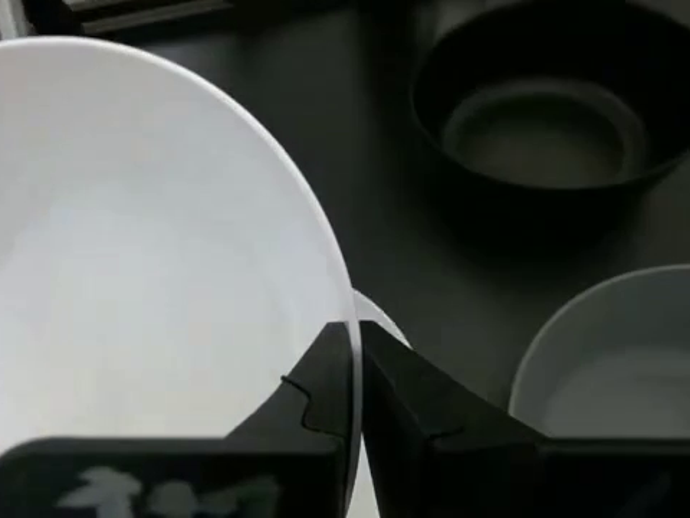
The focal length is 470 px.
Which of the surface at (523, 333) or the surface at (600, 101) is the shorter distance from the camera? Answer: the surface at (523, 333)
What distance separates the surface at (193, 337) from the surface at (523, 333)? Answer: approximately 18.5 centimeters
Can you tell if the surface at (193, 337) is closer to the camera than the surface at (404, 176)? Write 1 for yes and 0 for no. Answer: 1
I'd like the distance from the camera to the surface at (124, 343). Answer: approximately 14.5 centimeters
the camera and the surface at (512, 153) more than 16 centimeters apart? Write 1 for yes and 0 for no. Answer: 1
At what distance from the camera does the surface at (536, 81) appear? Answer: approximately 34.3 centimeters
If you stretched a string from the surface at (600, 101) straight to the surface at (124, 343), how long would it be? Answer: approximately 33.3 centimeters
